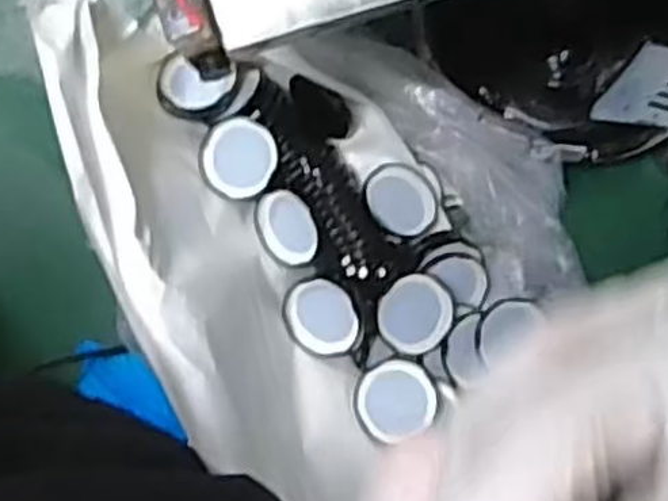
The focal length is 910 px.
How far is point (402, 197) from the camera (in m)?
0.755
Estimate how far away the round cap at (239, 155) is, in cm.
73.4
